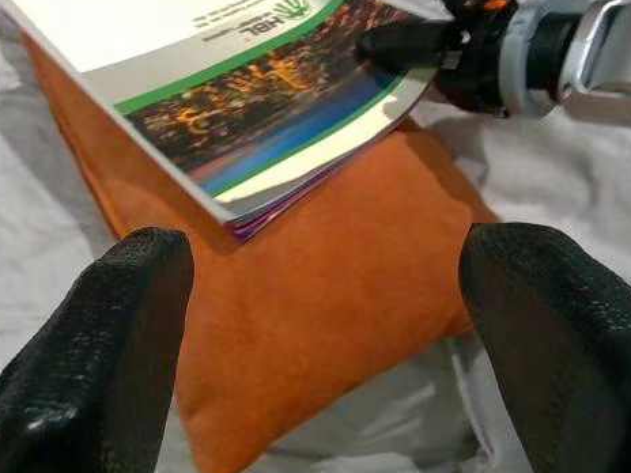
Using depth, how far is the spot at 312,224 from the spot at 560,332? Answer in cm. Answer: 21.5cm.
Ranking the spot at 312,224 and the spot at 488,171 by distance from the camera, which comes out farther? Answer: The spot at 488,171.
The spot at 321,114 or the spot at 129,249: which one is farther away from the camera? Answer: The spot at 321,114.
